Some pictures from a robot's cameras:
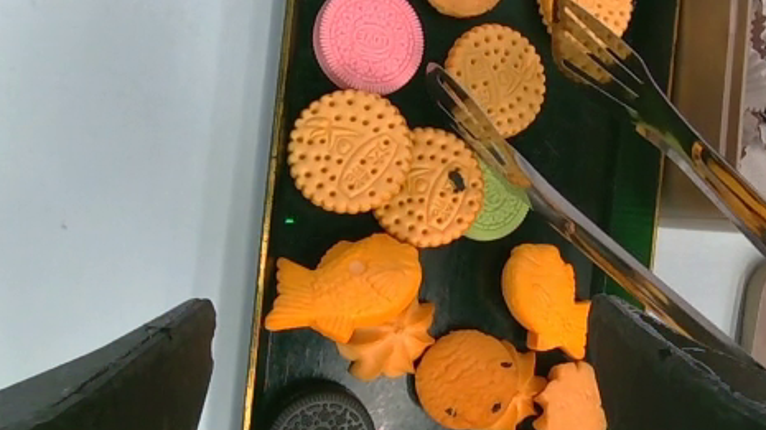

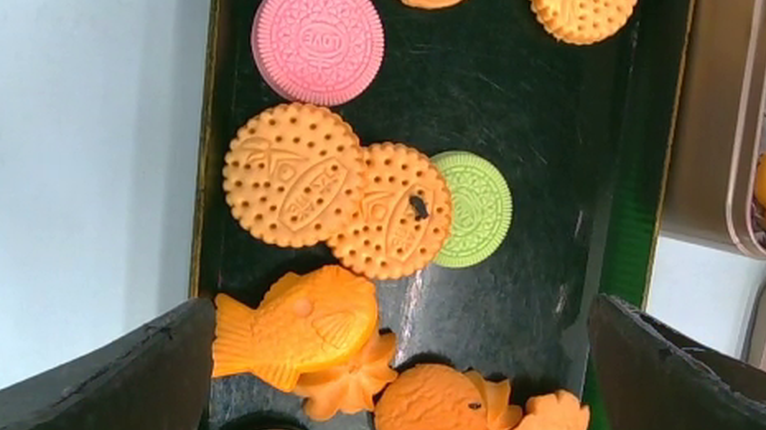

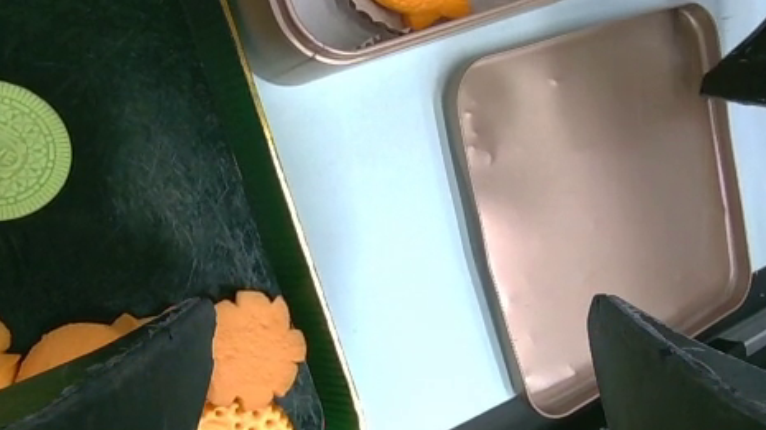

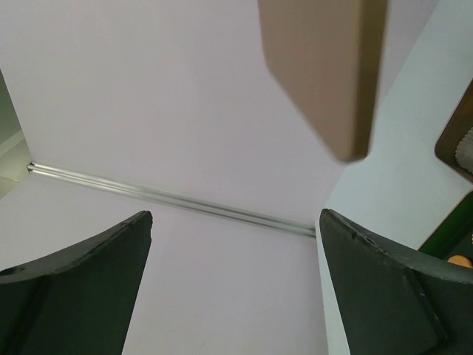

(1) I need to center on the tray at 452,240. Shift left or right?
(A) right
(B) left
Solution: (A) right
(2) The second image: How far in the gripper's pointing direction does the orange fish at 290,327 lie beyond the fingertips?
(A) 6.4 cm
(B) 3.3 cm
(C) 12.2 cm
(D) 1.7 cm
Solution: (B) 3.3 cm
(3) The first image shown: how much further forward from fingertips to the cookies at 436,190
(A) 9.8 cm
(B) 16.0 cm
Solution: (A) 9.8 cm
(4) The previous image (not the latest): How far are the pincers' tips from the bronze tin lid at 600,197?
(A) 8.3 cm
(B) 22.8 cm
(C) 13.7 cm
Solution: (B) 22.8 cm
